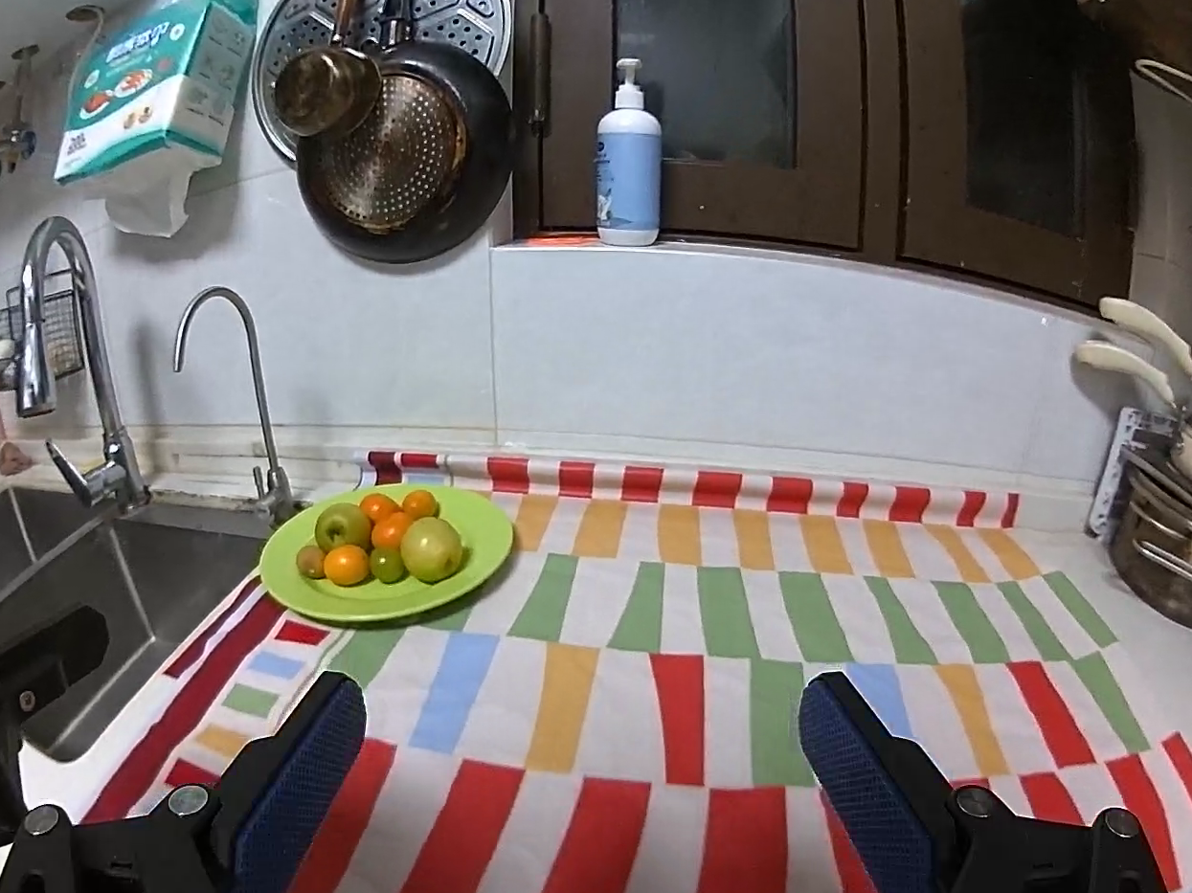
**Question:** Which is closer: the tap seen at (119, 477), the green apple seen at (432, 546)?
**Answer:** The green apple

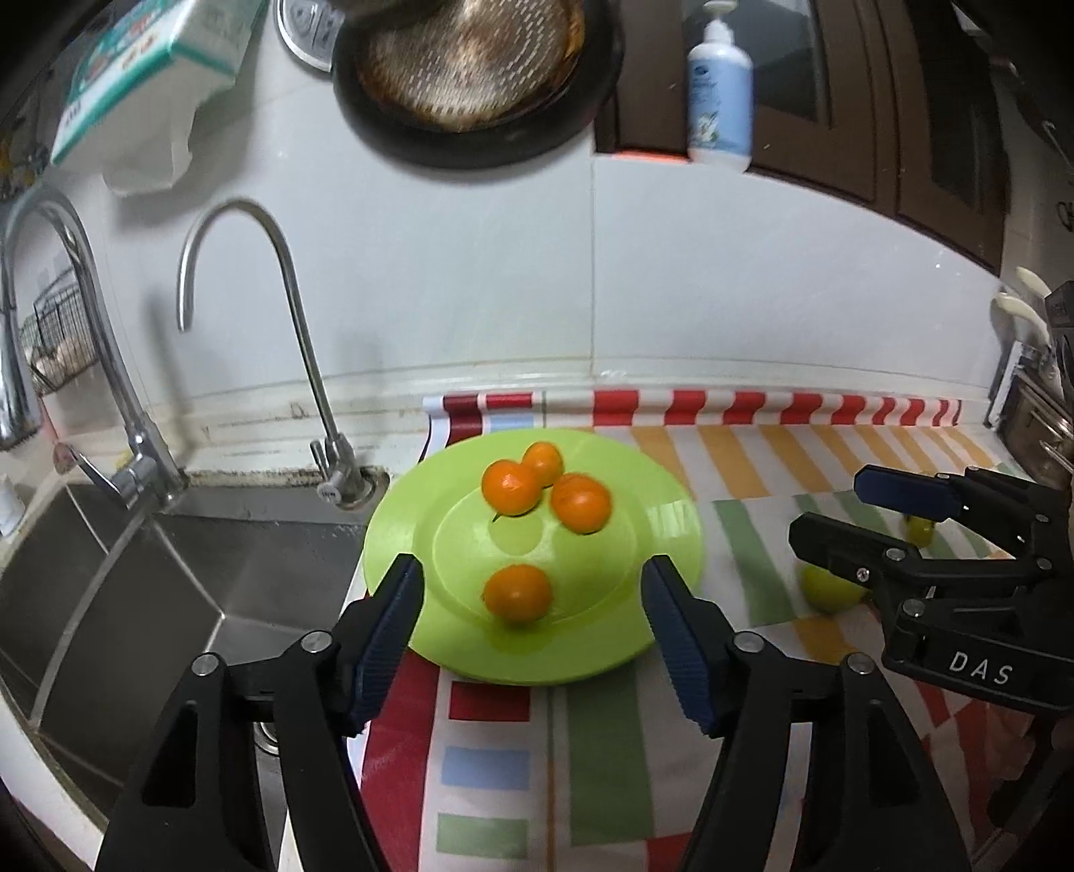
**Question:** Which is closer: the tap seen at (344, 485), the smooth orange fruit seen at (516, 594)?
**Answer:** The smooth orange fruit

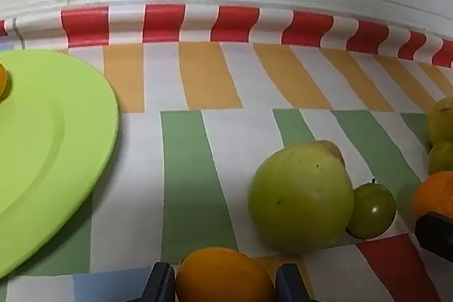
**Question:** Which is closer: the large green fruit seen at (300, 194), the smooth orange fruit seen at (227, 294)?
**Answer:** The smooth orange fruit

